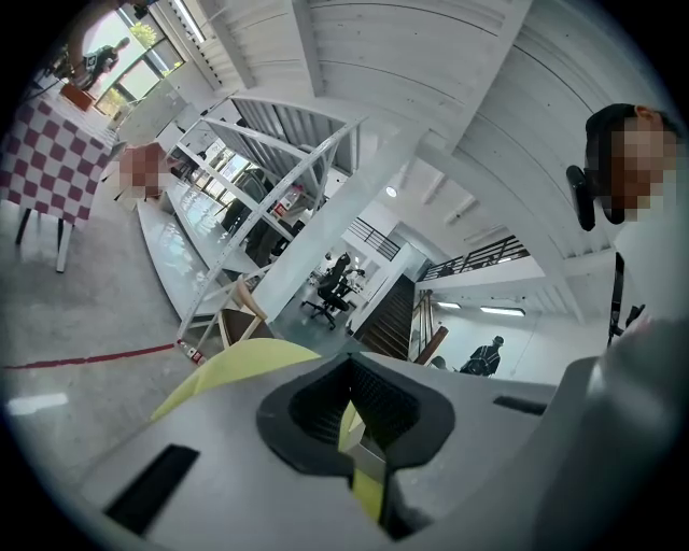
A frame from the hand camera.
The z-distance from the camera to the spot at [349, 158] is one hundred thirty centimetres.
The z-distance from the camera to the spot at [220, 356] is twenty-seven centimetres.
The spot at [249, 198] is at a depth of eighty-five centimetres.
The spot at [392, 168] is at a depth of one hundred forty-two centimetres.
The estimated depth of the spot at [438, 257] from the camera is seven hundred thirty-six centimetres.
The spot at [489, 315] lies at roughly three hundred thirty-four centimetres from the camera.
In this image, the depth of the spot at [253, 372] is roughly thirty centimetres.
